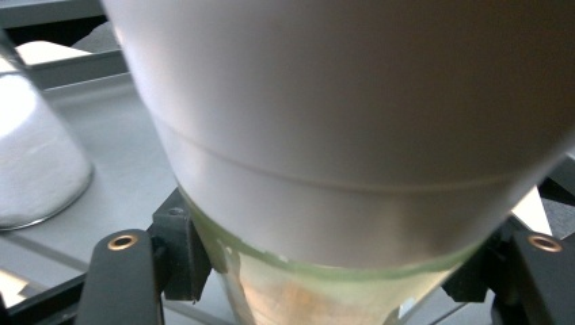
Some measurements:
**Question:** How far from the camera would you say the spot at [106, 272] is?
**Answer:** 0.058 meters

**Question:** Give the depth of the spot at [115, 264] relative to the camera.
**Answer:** 0.060 meters

